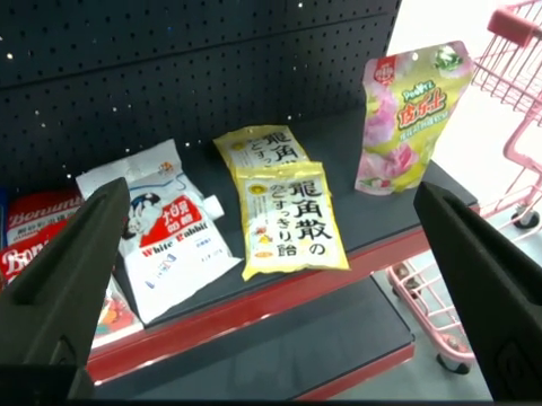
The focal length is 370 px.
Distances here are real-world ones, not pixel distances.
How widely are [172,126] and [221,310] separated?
0.303 m

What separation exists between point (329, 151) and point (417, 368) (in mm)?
617

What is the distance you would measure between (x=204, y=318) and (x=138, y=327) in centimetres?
7.6

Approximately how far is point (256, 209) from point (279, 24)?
0.279 meters

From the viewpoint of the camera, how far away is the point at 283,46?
575mm

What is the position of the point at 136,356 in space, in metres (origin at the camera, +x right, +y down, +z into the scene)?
(-0.153, 0.175, 0.405)

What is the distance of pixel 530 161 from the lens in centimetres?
95.0

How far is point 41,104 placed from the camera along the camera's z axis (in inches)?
18.44

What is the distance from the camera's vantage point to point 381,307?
860mm

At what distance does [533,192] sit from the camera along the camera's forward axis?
1.101 m

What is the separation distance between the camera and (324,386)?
759 mm

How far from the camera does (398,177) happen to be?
547 millimetres

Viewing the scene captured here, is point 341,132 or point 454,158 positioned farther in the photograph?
point 454,158

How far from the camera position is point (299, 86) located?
0.636 metres

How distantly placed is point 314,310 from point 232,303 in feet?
1.477

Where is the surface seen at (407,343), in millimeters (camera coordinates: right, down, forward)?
(292, 305, 813)

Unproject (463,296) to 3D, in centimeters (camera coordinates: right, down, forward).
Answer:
(5.4, 2.6, 10.7)

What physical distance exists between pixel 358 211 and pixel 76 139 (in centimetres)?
42.2

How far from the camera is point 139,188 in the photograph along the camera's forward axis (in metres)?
0.479

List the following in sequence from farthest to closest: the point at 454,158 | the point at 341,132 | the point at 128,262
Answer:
1. the point at 454,158
2. the point at 341,132
3. the point at 128,262

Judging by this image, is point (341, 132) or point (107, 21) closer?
point (107, 21)

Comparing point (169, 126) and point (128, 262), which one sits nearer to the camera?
point (128, 262)

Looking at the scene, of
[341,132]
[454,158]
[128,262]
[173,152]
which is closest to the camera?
[128,262]
